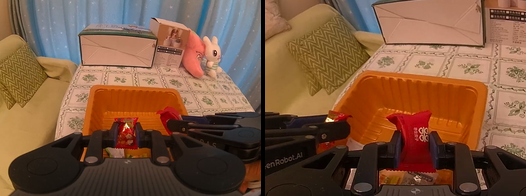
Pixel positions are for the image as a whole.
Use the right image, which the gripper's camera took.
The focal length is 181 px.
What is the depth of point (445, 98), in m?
0.260
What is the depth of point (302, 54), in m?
0.893
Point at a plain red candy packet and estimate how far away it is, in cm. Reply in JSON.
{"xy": [414, 137], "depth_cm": 13.8}
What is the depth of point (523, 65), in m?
0.322
